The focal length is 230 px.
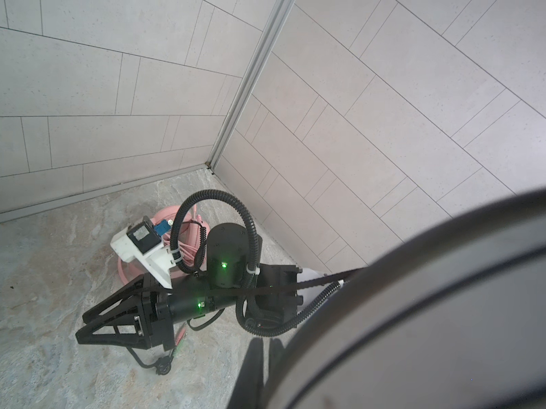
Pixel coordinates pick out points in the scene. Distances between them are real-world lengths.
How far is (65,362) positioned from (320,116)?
2.584 ft

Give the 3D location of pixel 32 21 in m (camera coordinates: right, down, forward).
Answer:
(-0.346, -0.248, 0.330)

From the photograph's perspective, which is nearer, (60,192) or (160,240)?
(160,240)

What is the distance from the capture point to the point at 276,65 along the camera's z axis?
2.411 feet

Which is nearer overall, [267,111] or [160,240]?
[160,240]

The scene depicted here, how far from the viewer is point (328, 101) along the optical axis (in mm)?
694

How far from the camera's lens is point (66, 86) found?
412 millimetres

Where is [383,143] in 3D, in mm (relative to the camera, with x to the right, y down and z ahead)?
(305, -156, 660)

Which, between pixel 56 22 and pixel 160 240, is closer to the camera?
pixel 160 240

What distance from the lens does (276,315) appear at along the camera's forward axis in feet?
1.006

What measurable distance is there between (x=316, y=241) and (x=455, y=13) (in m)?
0.642

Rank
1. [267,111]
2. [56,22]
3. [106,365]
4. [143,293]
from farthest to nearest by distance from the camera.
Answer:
[267,111] > [106,365] > [56,22] > [143,293]

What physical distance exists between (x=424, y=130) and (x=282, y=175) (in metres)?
0.428

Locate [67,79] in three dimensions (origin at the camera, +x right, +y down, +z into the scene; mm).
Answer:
(-367, -209, 406)

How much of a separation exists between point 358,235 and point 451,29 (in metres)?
0.518

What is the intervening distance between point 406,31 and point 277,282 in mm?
625

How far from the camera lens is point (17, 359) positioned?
13.01 inches

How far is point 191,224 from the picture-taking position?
0.572m

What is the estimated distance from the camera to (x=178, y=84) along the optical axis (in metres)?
0.594

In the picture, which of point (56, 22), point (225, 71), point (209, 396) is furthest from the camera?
point (225, 71)

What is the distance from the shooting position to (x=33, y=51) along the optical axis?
350 mm

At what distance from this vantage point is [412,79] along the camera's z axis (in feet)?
1.946

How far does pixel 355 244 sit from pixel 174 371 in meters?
0.613
